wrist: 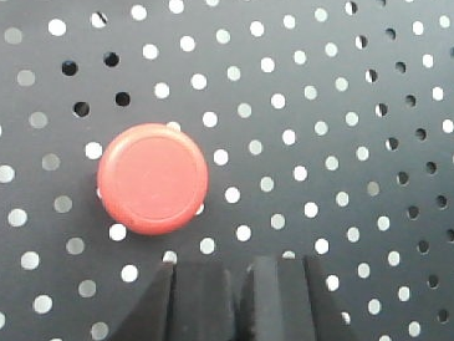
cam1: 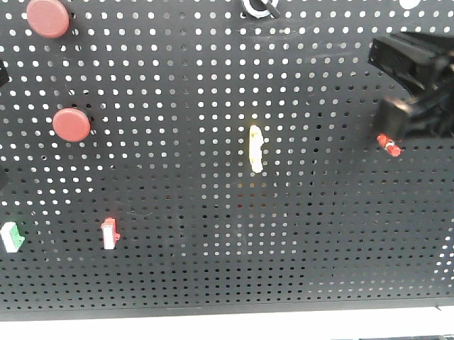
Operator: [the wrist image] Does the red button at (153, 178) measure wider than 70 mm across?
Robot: no
